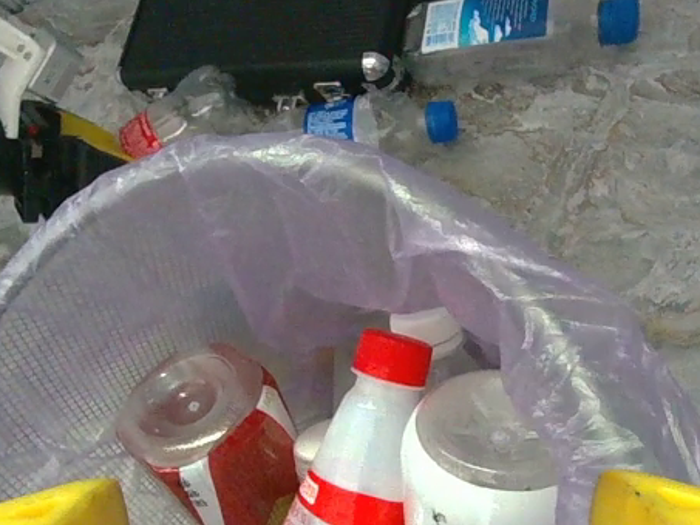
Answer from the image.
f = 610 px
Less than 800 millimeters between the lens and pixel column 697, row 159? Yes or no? yes
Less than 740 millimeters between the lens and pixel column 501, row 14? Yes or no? yes
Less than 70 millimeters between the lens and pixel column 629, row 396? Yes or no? no
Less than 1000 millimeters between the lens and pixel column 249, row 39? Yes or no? yes
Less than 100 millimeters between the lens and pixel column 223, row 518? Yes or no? no
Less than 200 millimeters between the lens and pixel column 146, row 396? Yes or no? no
